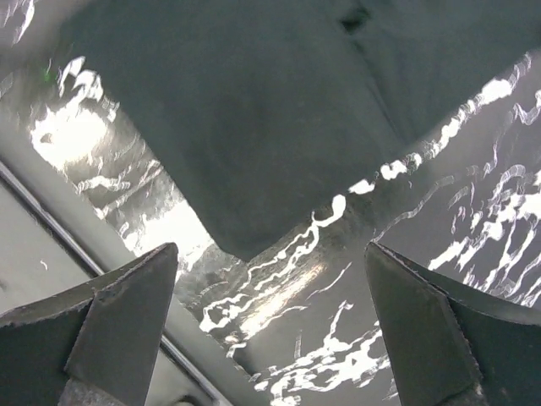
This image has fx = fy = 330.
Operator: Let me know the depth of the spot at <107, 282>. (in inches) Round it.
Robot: About 4 inches.
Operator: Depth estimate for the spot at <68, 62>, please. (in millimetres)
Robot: Approximately 265 millimetres.
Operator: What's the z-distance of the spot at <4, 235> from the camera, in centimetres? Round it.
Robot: Maybe 28 centimetres.
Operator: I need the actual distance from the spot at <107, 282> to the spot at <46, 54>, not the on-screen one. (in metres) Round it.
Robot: ~0.26 metres
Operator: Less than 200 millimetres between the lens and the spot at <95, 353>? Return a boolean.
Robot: True
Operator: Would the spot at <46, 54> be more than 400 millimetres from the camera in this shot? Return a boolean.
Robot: False
